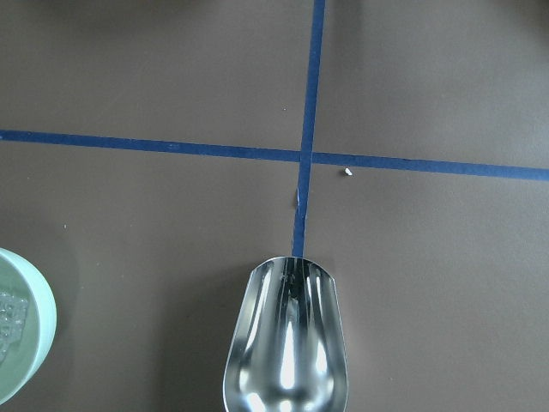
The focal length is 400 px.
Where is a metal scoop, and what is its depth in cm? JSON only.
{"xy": [286, 366], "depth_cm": 32.8}
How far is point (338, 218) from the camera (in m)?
0.35
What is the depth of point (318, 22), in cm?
36.0
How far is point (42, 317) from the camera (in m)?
0.33
